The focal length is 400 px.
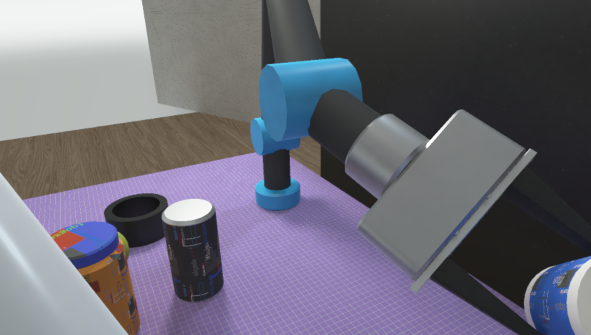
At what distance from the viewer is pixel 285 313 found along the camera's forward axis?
1.658 feet

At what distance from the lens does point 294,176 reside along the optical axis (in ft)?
2.940

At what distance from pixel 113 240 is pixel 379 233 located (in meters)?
0.289

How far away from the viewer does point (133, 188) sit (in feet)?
2.812

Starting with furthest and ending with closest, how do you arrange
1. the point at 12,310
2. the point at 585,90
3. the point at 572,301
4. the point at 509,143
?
the point at 585,90 > the point at 509,143 > the point at 572,301 > the point at 12,310

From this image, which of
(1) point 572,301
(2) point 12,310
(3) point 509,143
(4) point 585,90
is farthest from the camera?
(4) point 585,90

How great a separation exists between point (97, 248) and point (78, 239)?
33 millimetres

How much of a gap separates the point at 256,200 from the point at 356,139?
0.484 meters

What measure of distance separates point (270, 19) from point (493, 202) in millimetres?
309

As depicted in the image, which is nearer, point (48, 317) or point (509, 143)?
point (48, 317)

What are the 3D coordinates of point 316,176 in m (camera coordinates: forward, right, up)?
(0.893, 0.047, -0.019)

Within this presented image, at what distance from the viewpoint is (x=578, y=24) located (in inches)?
20.10

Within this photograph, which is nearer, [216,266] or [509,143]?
[509,143]

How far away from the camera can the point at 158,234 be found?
0.665m

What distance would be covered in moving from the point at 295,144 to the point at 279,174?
6.4 cm

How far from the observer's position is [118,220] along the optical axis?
63.6cm

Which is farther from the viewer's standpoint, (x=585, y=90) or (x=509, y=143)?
(x=585, y=90)

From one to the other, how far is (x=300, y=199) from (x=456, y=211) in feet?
1.665

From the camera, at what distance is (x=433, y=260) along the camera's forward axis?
0.945 ft

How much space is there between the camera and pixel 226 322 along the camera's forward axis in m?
0.494

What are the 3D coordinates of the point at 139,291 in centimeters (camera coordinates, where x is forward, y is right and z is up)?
(55.1, -21.3, -16.9)

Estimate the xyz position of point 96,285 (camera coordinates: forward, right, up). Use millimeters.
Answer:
(412, -203, -120)

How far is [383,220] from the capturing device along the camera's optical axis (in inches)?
11.44
